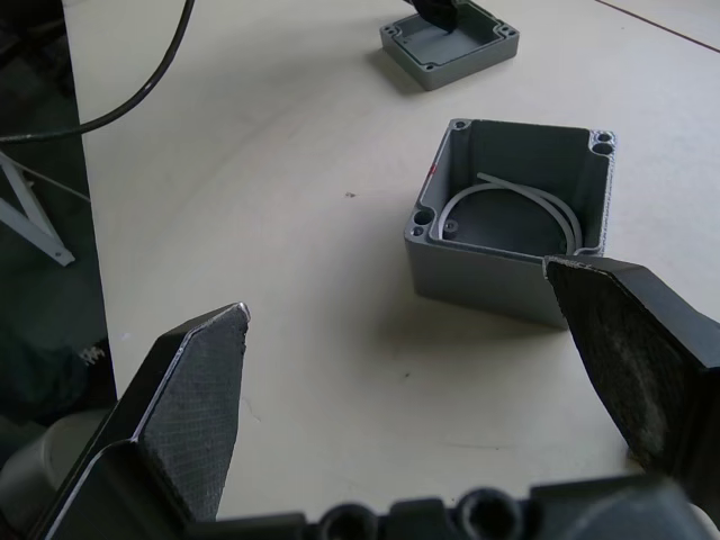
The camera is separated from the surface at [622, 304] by 3 in.
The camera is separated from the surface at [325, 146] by 11 in.
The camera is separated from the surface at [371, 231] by 9 in.
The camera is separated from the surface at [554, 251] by 8 in.
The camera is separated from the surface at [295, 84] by 13 in.
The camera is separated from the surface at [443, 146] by 8 in.
